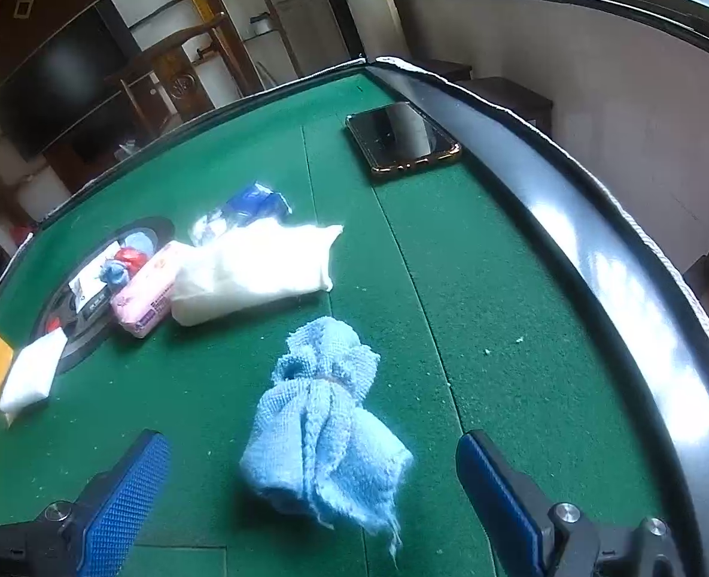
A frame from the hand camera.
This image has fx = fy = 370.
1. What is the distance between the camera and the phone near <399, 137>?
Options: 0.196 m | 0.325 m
0.325 m
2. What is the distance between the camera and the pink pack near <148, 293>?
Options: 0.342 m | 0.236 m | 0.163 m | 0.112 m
0.236 m
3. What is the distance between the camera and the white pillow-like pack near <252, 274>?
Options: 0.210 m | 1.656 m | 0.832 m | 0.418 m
0.210 m
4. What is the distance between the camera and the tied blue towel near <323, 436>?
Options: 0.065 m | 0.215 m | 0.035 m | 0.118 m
0.118 m
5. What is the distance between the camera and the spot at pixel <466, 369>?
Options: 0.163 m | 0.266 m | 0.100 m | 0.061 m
0.163 m
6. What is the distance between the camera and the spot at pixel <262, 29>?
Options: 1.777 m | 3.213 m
1.777 m
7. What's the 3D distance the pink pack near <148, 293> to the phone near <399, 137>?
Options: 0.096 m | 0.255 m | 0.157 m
0.255 m
